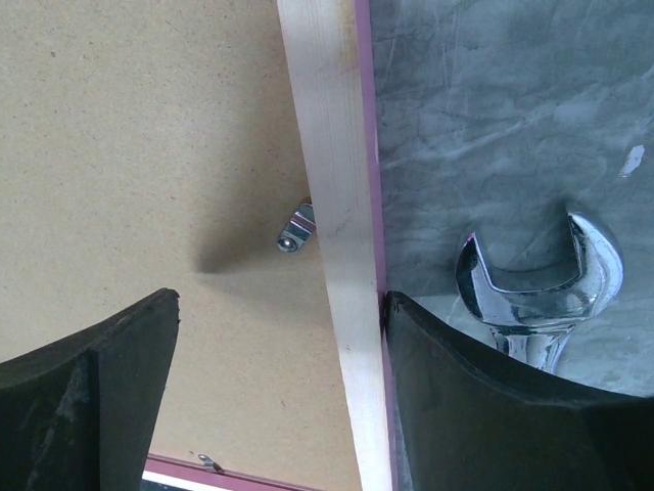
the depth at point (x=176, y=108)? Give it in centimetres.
Point (x=176, y=108) has a depth from the camera of 12.6 cm.
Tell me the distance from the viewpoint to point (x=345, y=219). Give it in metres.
Point (x=345, y=219) lies at roughly 0.117 m from the camera.
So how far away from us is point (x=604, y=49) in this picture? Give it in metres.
The camera sees point (x=604, y=49) at a depth of 0.098 m.
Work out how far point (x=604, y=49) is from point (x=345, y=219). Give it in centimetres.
A straight line from point (x=604, y=49) to point (x=345, y=219) would be 6.8 cm long.
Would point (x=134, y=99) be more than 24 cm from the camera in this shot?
No.
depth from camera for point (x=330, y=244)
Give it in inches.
The camera is separated from point (x=330, y=244) by 4.9 in.
